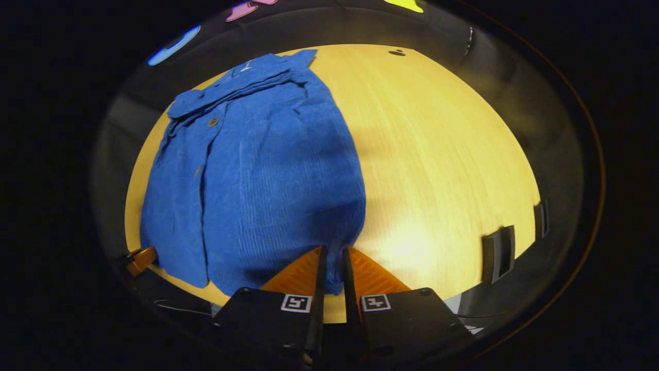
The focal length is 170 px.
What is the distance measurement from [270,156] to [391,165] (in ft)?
0.422

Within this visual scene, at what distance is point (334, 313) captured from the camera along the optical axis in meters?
0.111

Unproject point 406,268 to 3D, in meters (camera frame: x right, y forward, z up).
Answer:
(0.069, 0.124, -0.081)

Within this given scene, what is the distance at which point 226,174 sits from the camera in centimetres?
16.1

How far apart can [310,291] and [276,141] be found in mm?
168

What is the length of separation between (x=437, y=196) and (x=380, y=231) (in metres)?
0.075

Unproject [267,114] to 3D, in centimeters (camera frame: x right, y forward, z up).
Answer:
(-8.8, 19.8, 12.0)

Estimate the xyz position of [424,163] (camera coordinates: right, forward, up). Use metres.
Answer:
(0.105, 0.163, 0.033)

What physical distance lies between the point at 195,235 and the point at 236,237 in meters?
0.062

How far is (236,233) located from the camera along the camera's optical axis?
0.135 m

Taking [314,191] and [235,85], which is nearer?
[314,191]

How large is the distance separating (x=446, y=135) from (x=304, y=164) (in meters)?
0.197

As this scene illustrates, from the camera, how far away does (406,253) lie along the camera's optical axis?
0.129m

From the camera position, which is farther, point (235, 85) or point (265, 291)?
point (235, 85)

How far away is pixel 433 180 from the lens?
15.5cm

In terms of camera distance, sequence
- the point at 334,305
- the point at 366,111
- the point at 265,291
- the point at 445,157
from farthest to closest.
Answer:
the point at 366,111
the point at 445,157
the point at 334,305
the point at 265,291

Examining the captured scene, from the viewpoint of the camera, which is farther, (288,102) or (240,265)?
(288,102)

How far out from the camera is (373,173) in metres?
0.162

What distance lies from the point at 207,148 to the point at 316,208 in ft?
0.610

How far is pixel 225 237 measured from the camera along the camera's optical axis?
0.133 m

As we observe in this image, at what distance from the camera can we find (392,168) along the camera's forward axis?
16.3 centimetres

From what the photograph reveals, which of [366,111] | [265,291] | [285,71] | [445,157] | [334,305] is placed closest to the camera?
[265,291]

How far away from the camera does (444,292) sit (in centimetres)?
10.7
